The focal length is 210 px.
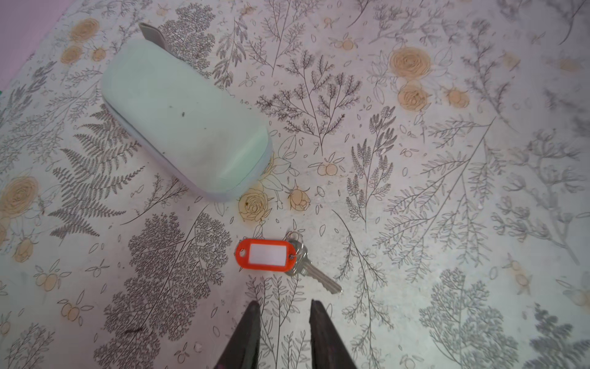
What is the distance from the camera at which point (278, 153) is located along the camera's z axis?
0.19 metres

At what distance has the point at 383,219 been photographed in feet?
0.54

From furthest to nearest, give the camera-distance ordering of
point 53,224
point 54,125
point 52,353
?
point 54,125
point 53,224
point 52,353

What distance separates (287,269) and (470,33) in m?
0.29

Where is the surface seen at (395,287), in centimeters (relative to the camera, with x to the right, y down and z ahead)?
(8.0, 6.4, 15.1)

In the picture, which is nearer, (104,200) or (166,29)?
(104,200)

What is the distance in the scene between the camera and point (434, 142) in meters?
0.18

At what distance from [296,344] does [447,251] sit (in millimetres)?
128

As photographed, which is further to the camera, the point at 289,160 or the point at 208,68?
the point at 208,68

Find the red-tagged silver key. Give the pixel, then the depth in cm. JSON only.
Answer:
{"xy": [272, 259], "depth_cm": 16.1}

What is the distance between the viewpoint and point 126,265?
0.17m

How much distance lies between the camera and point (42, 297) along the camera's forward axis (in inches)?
6.80

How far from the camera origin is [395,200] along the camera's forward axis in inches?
6.68

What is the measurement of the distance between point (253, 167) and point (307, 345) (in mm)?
125

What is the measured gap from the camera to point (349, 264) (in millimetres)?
158

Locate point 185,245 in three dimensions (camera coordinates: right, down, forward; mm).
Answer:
(-85, 40, 175)

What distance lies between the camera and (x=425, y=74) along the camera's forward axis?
0.667 feet

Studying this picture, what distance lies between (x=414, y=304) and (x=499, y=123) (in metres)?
0.17
